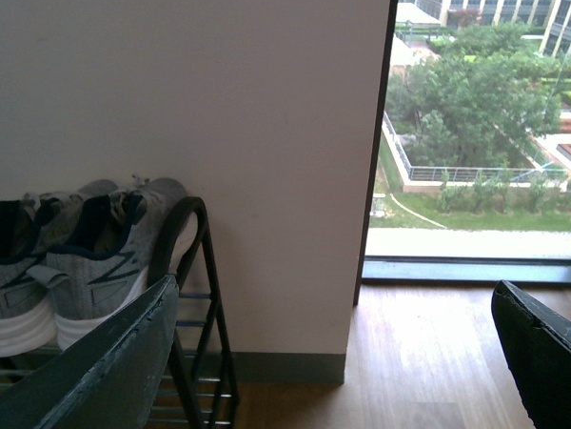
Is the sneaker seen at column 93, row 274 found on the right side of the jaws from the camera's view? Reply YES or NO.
NO.

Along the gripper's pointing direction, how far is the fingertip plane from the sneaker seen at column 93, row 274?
0.189 meters.

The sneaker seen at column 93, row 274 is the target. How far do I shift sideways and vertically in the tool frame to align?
Left 0.201 meters, then down 0.157 meters.

